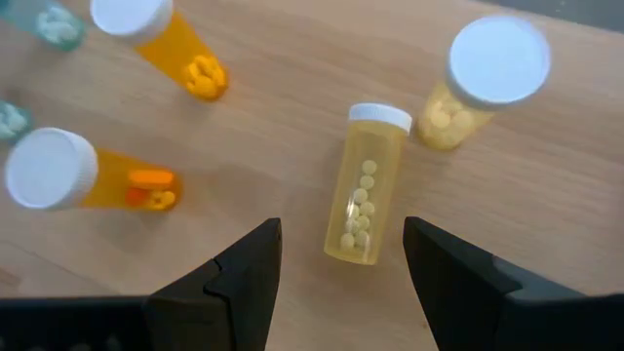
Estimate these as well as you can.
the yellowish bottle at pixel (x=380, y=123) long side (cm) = 6.5
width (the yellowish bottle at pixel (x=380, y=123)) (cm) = 2.4
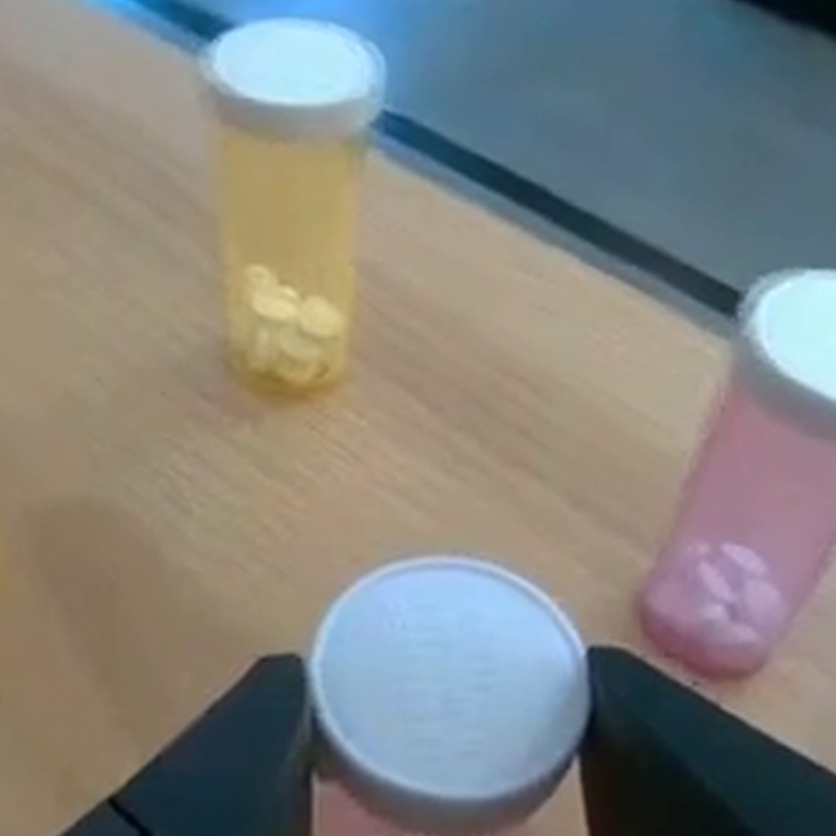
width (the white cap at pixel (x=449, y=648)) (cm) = 2.4
